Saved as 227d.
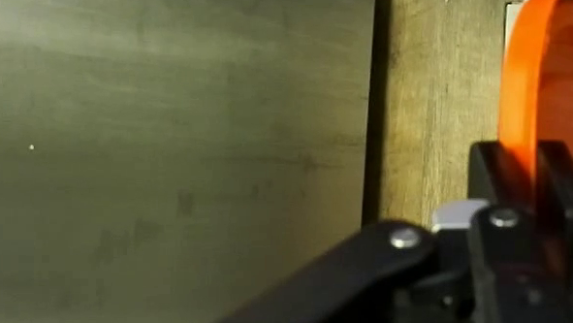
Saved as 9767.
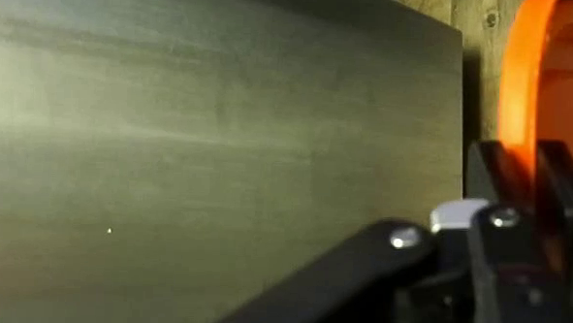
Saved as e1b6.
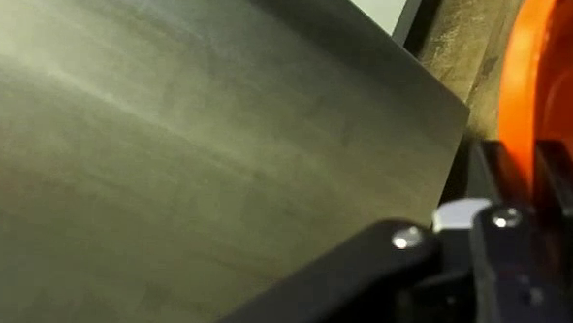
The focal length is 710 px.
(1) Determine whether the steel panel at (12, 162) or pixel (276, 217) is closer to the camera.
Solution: The steel panel at (12, 162).
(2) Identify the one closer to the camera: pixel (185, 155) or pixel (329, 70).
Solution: Pixel (185, 155).
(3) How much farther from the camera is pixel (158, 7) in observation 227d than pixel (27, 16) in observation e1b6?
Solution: 7.3 inches.
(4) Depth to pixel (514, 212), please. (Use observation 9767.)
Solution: 5.0 inches.
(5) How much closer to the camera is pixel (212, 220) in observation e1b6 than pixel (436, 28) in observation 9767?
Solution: 11.6 inches.
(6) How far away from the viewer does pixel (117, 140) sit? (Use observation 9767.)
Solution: 27.2 inches.
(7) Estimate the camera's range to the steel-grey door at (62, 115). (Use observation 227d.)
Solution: 28.9 inches.
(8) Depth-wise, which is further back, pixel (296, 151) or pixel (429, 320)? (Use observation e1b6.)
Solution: Pixel (296, 151).
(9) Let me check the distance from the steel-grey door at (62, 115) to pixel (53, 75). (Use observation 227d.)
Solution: 1.6 inches.
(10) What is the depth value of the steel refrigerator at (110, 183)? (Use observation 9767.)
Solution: 26.9 inches.
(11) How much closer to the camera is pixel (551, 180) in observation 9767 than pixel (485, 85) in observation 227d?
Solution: 39.9 inches.
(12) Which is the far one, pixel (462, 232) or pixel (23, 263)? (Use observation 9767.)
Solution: Pixel (23, 263).
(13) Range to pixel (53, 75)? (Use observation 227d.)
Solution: 28.6 inches.
